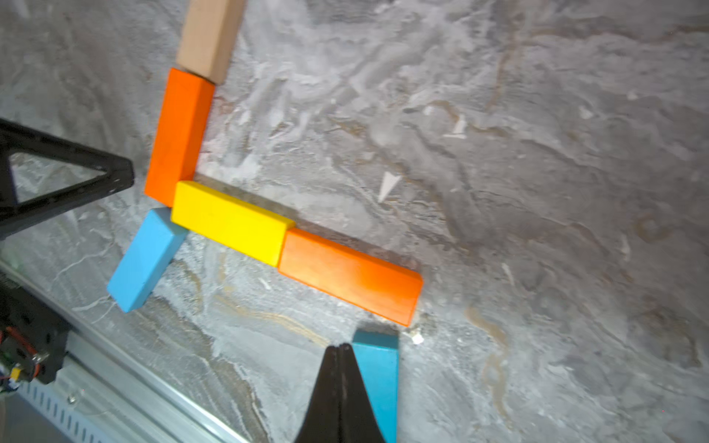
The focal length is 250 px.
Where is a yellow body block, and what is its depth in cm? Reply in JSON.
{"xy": [247, 228], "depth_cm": 16.7}
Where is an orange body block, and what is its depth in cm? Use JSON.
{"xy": [372, 283], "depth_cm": 15.0}
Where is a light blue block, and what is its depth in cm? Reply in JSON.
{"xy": [158, 239], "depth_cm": 19.0}
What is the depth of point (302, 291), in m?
0.178
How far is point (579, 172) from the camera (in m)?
0.130
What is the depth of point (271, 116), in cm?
17.2
